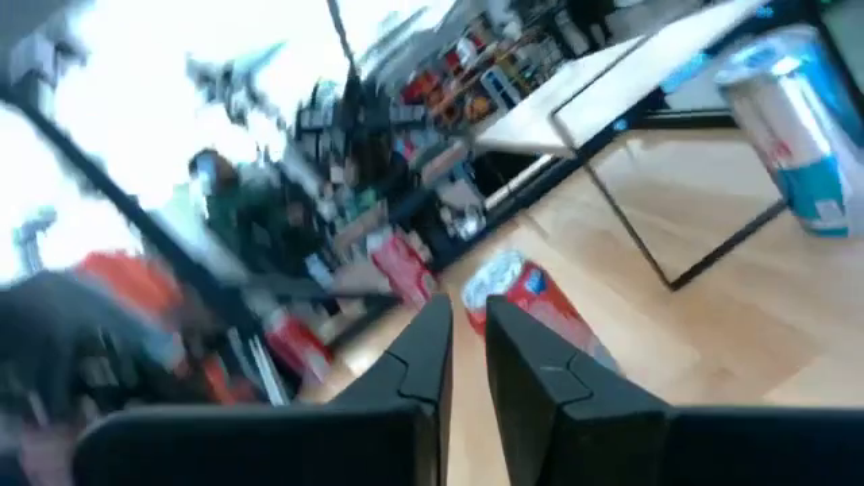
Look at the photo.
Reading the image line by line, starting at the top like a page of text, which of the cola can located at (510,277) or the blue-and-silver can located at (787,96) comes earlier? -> The blue-and-silver can
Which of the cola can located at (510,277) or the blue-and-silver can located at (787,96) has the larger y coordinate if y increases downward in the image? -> The cola can
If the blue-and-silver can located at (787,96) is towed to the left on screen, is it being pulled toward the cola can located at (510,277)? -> Yes
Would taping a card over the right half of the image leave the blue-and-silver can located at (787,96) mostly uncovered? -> No
